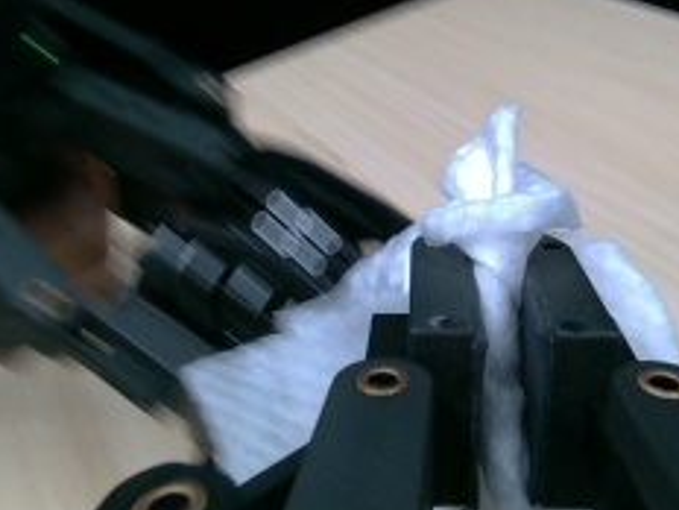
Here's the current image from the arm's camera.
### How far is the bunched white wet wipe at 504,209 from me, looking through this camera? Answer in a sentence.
The estimated depth of the bunched white wet wipe at 504,209 from the camera is 3.7 in.

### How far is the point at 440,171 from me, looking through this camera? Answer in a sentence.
The estimated depth of the point at 440,171 from the camera is 14.8 in.

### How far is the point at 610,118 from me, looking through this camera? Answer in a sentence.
The estimated depth of the point at 610,118 from the camera is 15.2 in.

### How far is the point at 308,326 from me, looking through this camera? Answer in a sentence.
The estimated depth of the point at 308,326 from the camera is 4.2 in.

